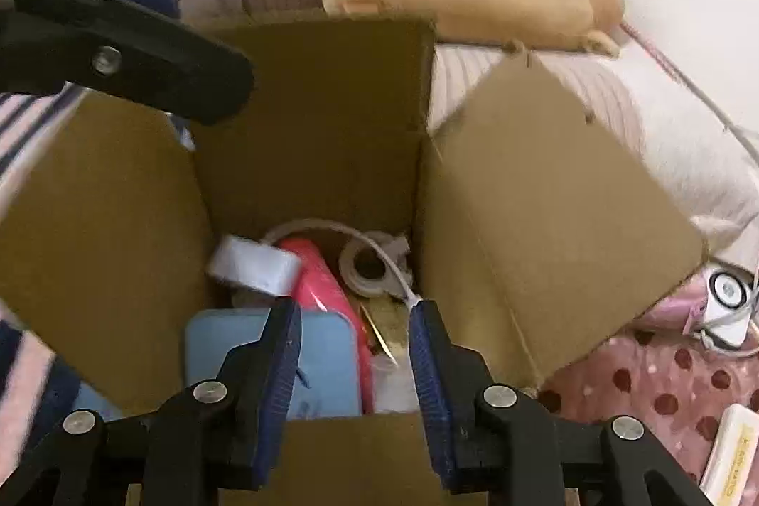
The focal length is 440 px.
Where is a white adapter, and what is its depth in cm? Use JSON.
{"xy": [254, 264], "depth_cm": 24.8}
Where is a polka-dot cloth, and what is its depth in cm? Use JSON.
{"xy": [669, 392], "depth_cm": 21.4}
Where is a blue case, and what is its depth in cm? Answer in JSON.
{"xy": [329, 366], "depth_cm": 19.1}
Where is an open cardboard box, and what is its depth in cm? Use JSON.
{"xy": [319, 101], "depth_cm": 21.7}
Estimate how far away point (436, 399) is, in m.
0.079
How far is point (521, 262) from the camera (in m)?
0.155
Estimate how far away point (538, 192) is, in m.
0.158
